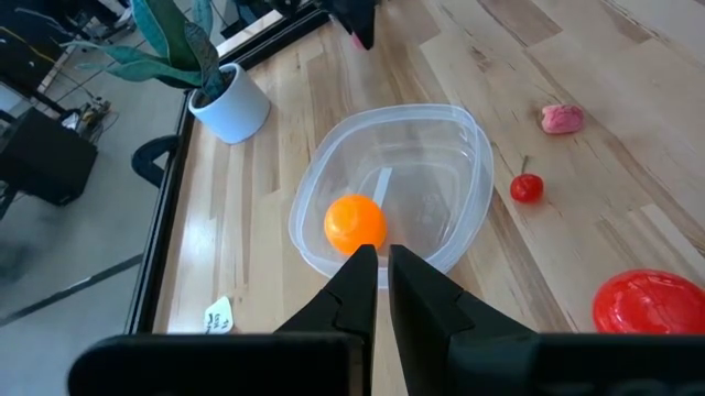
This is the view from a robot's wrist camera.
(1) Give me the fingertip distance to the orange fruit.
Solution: 186 mm.
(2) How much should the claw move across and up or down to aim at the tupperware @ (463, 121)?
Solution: Right: 95 mm / up: 10 mm.
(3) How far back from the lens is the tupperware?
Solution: 351 mm.
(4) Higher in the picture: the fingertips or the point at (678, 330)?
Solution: The fingertips.
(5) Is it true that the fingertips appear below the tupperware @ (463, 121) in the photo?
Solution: Yes.
